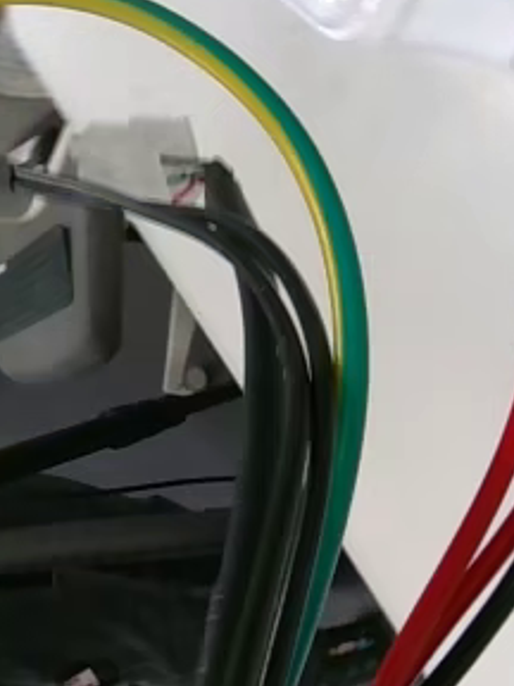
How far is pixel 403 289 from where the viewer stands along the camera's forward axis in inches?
20.06

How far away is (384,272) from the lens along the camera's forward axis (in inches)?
20.57

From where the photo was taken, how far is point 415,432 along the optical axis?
0.49 meters

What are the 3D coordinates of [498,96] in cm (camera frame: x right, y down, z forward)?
(11.0, -11.1, 46.7)

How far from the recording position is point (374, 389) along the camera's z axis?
1.708 feet

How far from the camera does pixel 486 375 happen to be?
457 millimetres

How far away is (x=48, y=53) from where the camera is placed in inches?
37.37

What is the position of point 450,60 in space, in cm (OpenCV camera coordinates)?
(9.2, -13.4, 49.1)

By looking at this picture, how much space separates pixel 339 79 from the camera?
1.860 ft

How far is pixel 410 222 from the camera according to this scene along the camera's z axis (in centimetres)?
50.9

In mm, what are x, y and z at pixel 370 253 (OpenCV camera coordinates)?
(60, -46, 533)

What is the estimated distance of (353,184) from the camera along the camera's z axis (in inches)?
21.62
